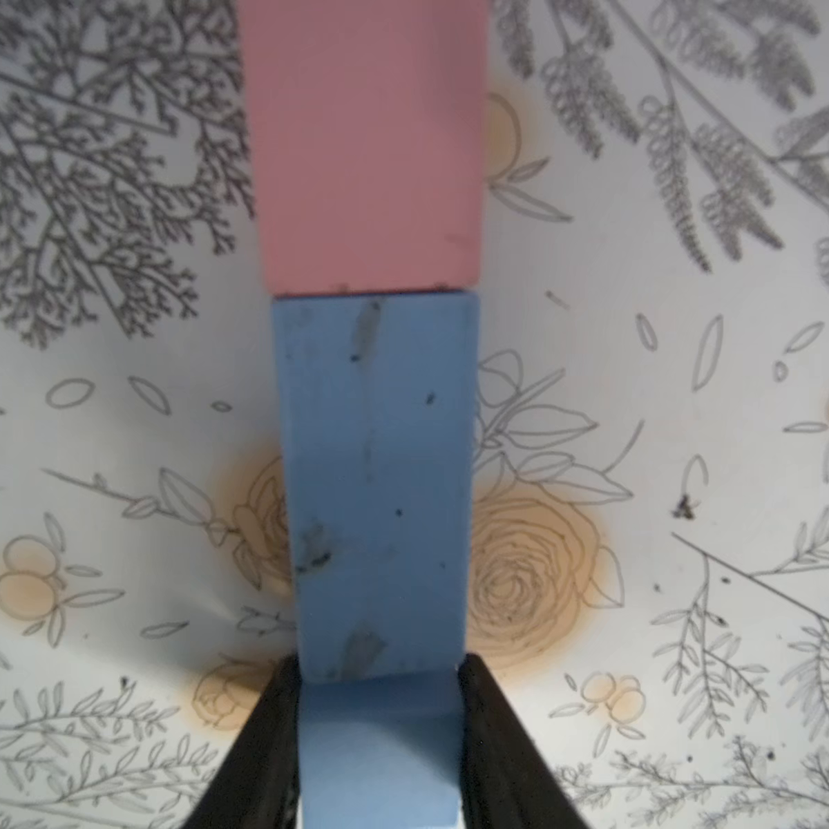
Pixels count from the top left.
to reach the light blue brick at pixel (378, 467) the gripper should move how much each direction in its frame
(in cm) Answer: right 0.1 cm, up 5.0 cm and back 0.5 cm
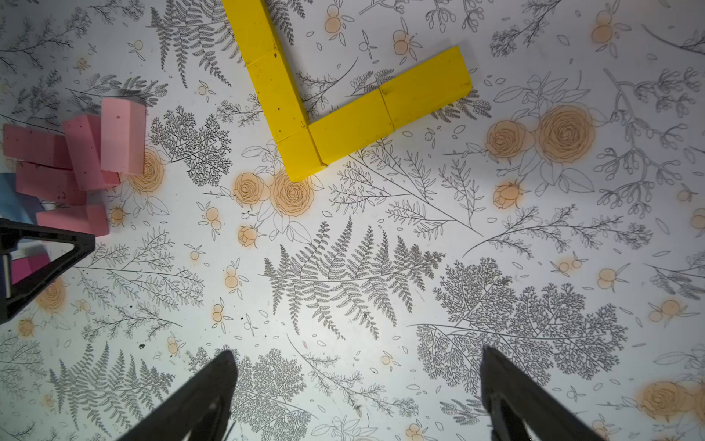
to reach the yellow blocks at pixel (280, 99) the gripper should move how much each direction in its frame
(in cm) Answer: left 6.2 cm, up 8.2 cm and forward 15.4 cm
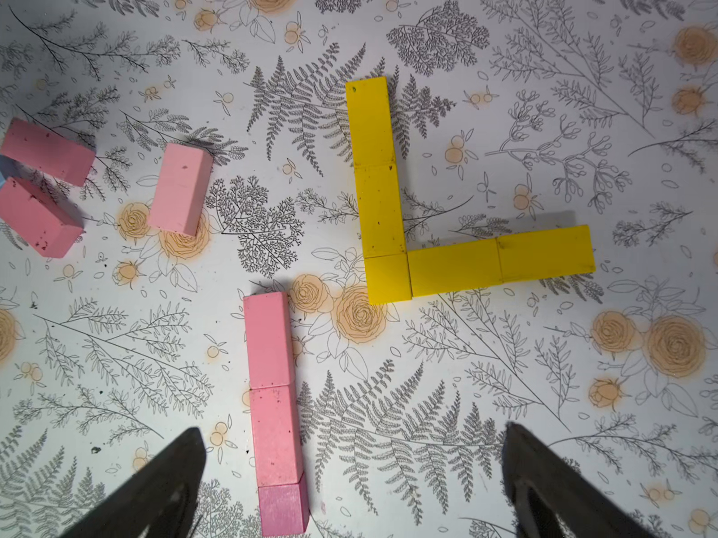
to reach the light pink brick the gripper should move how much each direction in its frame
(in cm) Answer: left 12.8 cm, up 3.9 cm and forward 16.3 cm
